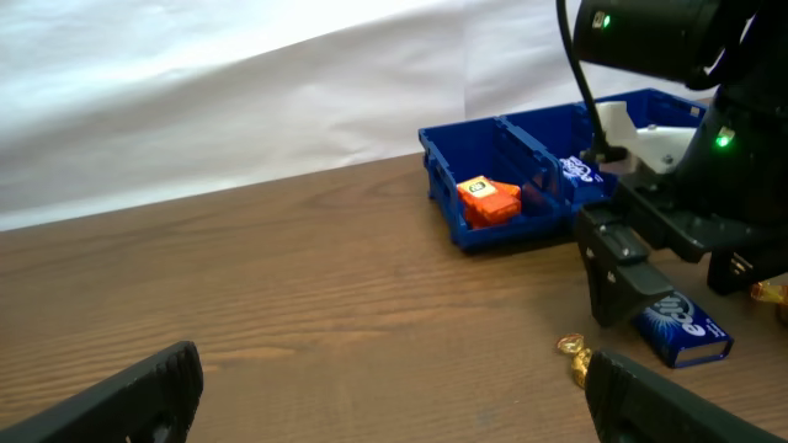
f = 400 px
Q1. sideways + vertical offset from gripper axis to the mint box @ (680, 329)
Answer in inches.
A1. right 7.4 in; down 4.3 in

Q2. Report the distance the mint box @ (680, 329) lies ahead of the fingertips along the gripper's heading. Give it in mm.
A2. ~147 mm

